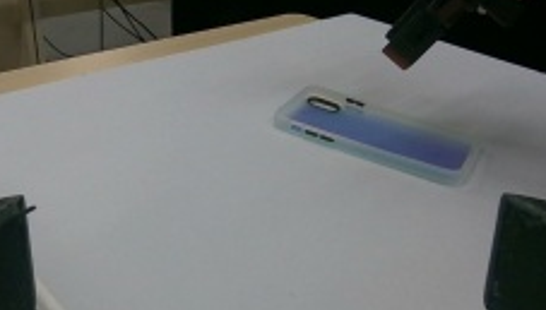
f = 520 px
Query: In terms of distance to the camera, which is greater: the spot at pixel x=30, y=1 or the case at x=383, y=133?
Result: the spot at pixel x=30, y=1
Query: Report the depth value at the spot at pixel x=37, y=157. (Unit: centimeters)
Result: 34.5cm
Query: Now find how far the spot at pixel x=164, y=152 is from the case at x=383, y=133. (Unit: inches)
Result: 6.9in
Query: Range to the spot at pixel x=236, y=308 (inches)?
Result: 9.9in
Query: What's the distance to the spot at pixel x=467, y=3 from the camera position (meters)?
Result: 0.367m
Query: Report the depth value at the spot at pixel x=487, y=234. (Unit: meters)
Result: 0.333m
